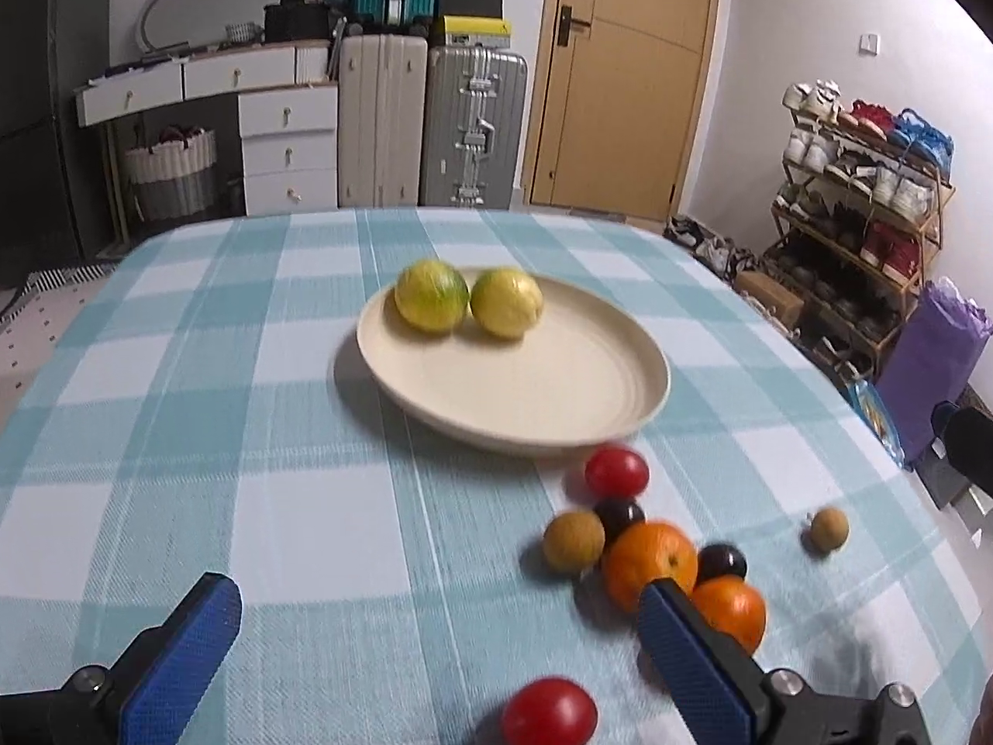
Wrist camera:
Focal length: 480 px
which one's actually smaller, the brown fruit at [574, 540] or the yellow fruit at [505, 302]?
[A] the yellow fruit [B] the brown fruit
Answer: [B] the brown fruit
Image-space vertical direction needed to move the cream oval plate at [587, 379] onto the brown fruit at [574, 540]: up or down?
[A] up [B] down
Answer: [B] down
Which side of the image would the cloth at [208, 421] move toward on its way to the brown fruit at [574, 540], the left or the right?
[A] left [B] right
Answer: [B] right
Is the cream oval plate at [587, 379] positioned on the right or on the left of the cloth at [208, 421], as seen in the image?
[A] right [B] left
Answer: [A] right
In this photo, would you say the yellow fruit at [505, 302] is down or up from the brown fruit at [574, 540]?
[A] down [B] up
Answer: [B] up
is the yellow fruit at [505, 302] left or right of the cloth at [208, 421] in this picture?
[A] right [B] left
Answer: [A] right
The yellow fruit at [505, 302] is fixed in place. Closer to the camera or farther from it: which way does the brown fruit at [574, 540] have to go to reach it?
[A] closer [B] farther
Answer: [B] farther
